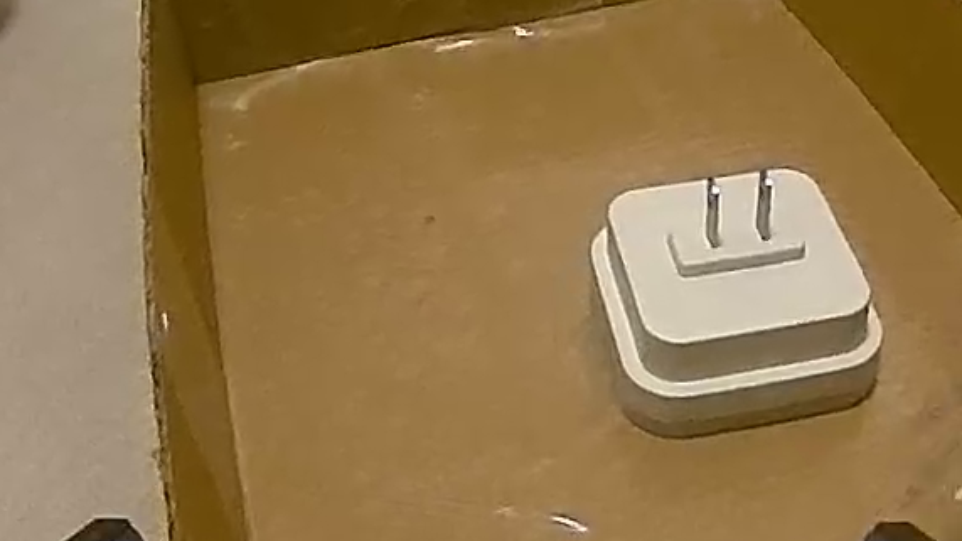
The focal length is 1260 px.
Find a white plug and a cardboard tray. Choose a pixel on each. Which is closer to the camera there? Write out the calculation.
White plug: pixel (730, 285), depth ≈ 28.6 cm
Cardboard tray: pixel (403, 80), depth ≈ 41.1 cm
Compare the depths: 28.6 < 41.1
Answer: white plug
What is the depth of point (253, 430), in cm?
29.8
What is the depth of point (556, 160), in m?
0.374
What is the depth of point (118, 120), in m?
0.417
